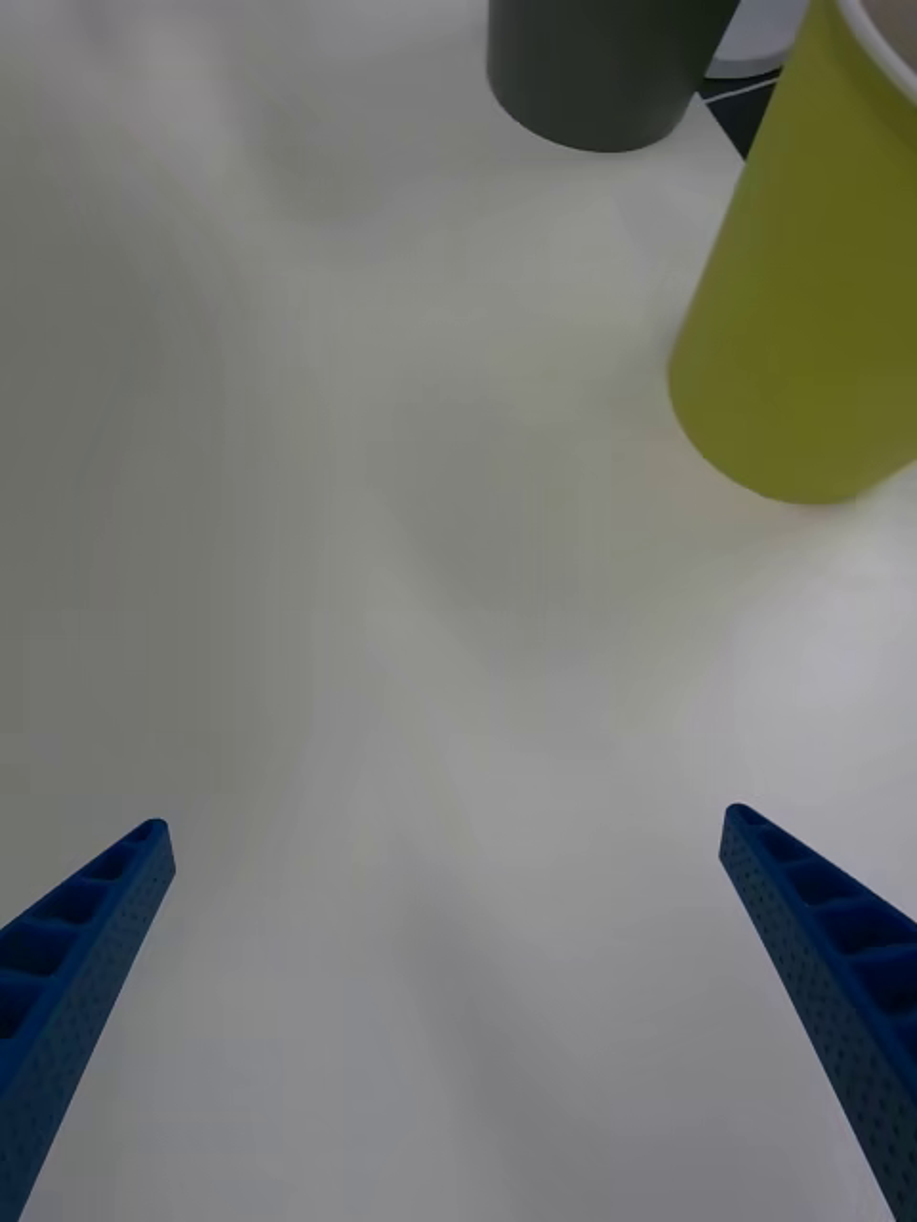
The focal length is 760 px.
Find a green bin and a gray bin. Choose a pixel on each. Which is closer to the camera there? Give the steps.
Green bin: pixel (803, 323), depth ≈ 33.8 cm
Gray bin: pixel (598, 79), depth ≈ 49.1 cm
Depths: 33.8 < 49.1
Answer: green bin
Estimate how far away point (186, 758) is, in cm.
35.8
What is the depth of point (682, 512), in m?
0.442
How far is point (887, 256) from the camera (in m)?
0.285
